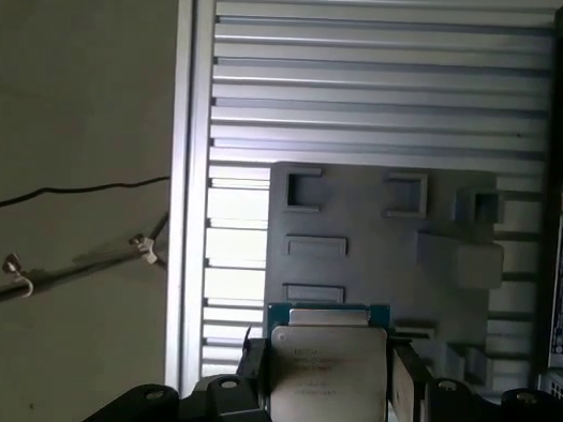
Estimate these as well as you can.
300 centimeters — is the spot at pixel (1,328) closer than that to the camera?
Yes.
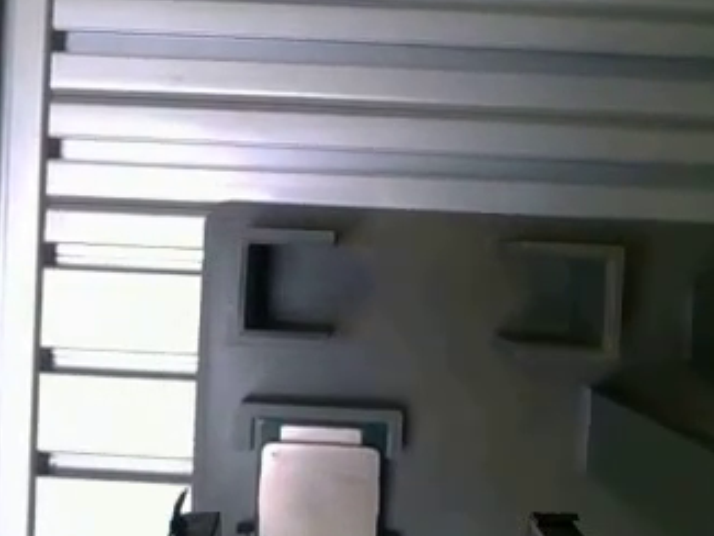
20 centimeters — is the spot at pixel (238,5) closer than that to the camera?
No.
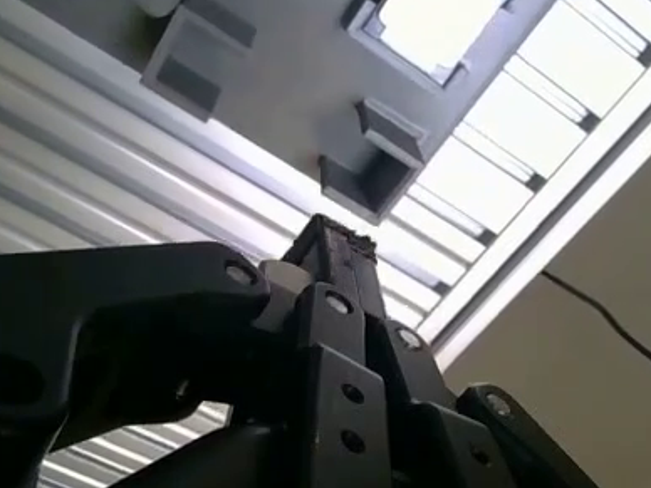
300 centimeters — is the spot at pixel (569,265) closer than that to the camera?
Yes.
